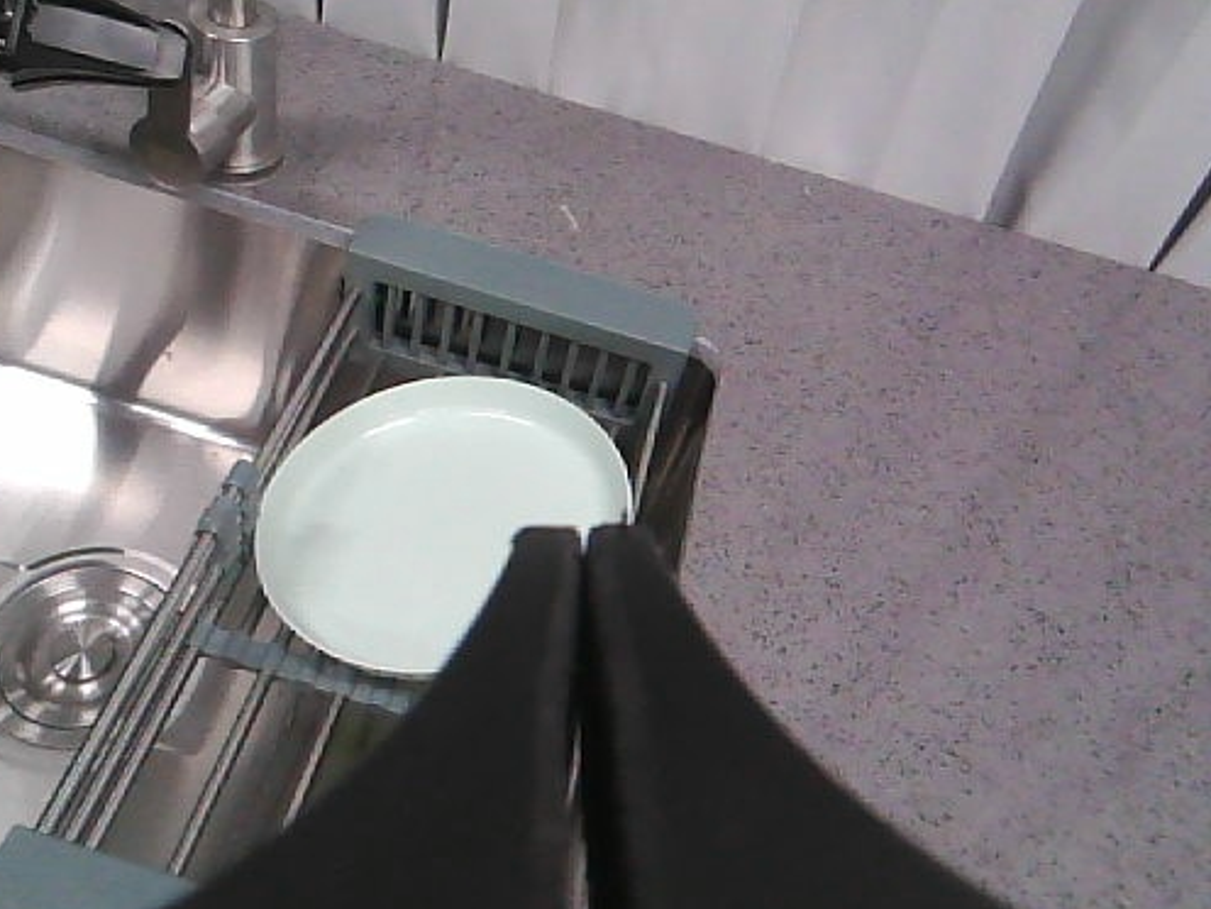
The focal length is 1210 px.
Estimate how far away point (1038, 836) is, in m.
0.487
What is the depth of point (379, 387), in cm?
68.8
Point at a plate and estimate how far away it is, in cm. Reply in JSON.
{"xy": [389, 519], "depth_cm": 60.8}
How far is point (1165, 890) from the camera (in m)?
0.480
